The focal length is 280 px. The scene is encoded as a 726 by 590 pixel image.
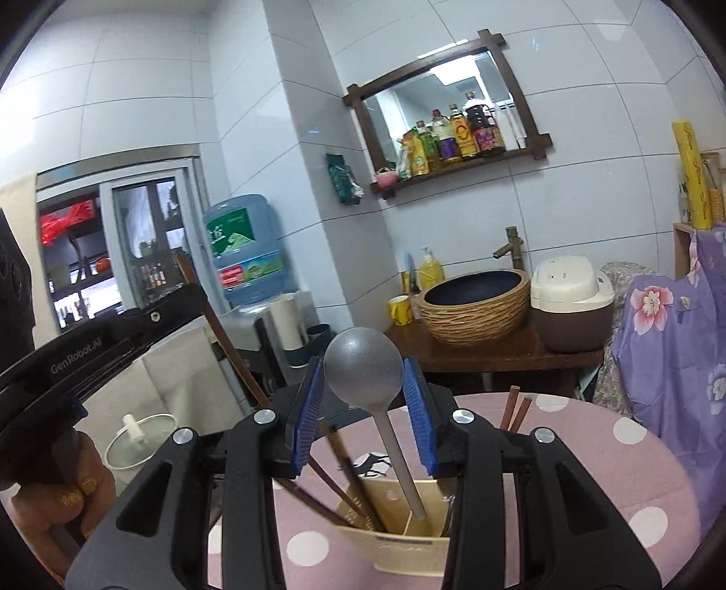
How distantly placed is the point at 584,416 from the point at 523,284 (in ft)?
1.47

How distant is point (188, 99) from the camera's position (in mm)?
922

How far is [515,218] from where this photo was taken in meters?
0.92

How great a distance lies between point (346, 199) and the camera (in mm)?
972

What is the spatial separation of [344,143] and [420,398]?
118.1 cm

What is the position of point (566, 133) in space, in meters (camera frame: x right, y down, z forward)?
(0.740, -0.582, 0.687)

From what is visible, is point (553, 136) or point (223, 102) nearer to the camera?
point (553, 136)

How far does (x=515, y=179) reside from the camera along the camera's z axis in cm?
87.0

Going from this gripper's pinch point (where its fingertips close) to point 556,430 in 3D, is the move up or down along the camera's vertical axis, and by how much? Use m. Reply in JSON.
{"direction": "down", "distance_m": 0.206}

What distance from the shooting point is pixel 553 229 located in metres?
0.85

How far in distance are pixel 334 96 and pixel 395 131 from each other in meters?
0.33

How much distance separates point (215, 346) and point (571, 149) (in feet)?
5.22

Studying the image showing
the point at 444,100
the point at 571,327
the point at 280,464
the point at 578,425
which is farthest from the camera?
the point at 444,100

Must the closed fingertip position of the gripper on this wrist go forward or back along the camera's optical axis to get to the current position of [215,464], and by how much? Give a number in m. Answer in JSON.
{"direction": "back", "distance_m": 0.068}

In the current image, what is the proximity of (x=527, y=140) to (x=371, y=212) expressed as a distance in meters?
0.70

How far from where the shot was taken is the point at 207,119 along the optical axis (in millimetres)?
1024

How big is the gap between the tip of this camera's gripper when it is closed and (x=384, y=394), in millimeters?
15

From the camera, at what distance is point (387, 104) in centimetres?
102.9

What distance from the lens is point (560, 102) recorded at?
2.131 feet

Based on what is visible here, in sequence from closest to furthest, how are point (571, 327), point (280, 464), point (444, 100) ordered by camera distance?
point (280, 464)
point (571, 327)
point (444, 100)

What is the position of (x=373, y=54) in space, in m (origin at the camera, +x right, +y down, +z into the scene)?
(0.044, -1.111, 0.945)

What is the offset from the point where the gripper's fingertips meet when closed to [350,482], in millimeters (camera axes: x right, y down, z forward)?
(-16, 166, 119)

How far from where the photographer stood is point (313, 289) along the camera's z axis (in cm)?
103.4

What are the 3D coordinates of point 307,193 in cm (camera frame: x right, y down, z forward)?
(-19.2, -34.1, 90.4)

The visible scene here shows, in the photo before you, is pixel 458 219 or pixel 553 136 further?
pixel 458 219

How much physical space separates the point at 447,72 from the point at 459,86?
87mm

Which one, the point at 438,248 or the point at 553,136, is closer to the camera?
the point at 553,136
